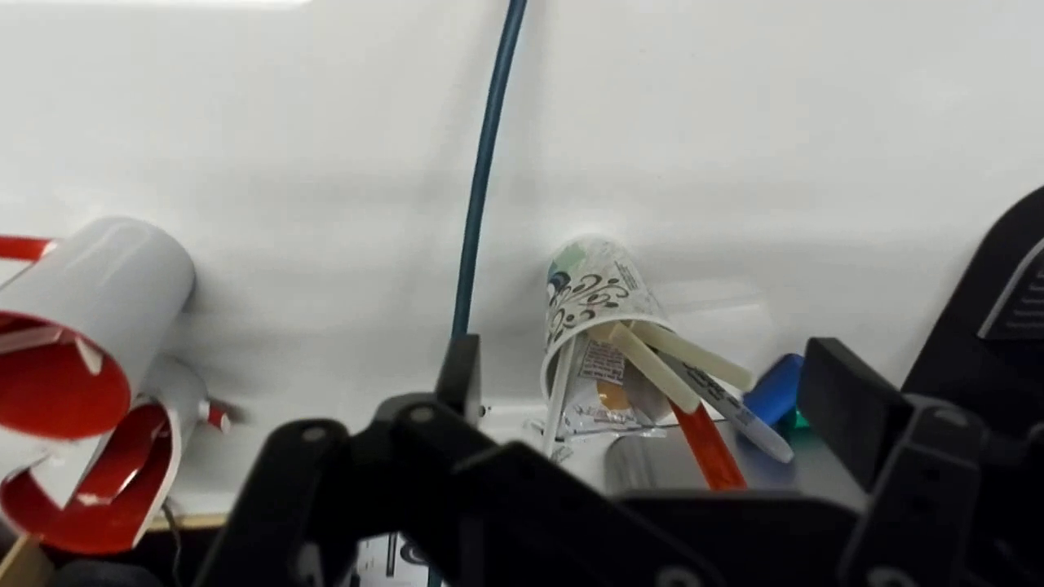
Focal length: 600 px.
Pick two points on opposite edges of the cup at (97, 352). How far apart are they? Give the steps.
Physical size: about 13.4 cm
Endpoints: (97, 220), (97, 434)
Size in the image = 434 - 220 = 214 px
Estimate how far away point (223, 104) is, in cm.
34.9
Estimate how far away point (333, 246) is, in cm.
40.6
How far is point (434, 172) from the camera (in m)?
0.379
